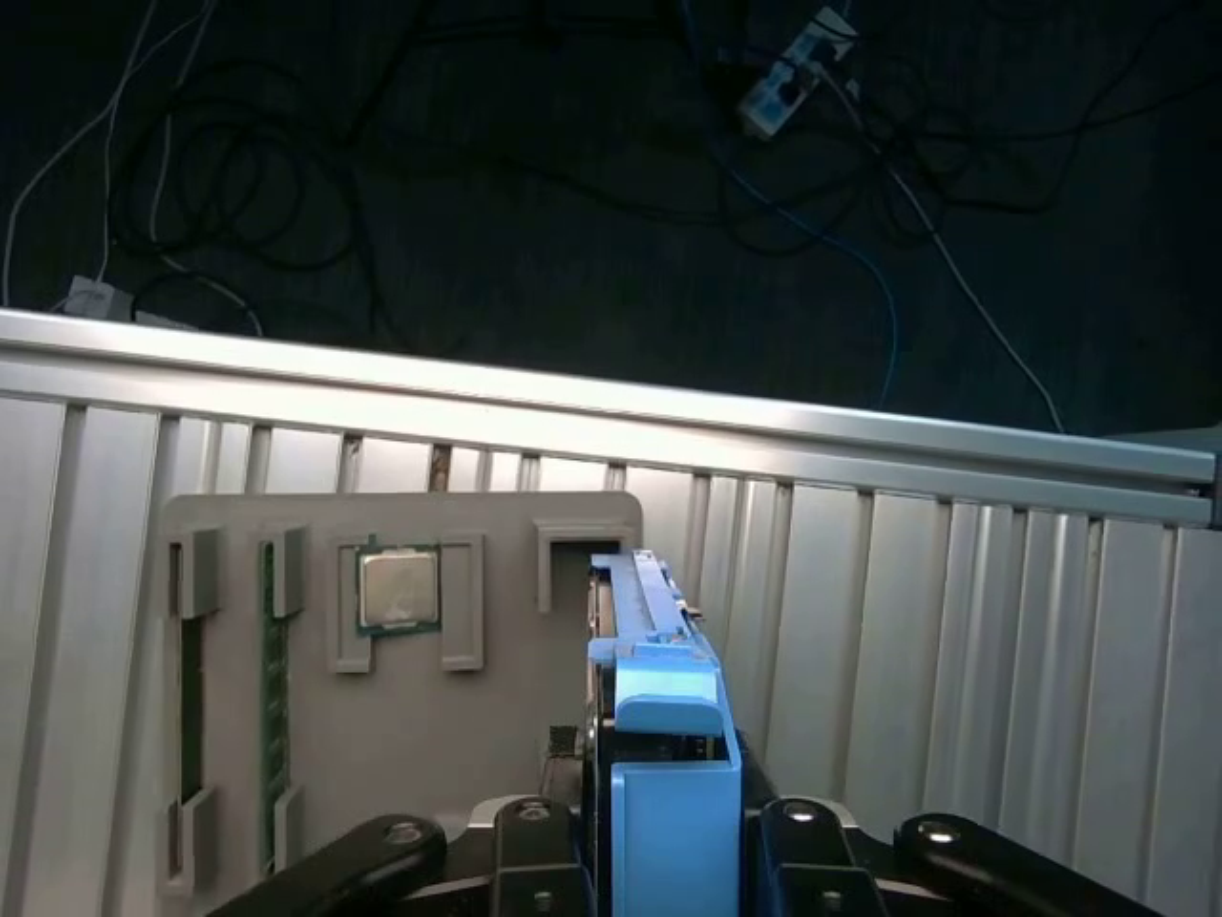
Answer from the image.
The real width of the square metal-capped processor is roughly 1.3 inches.
Between the grey parts tray @ (375, 654) and the square metal-capped processor @ (401, 602), the distance is 1.1 inches.
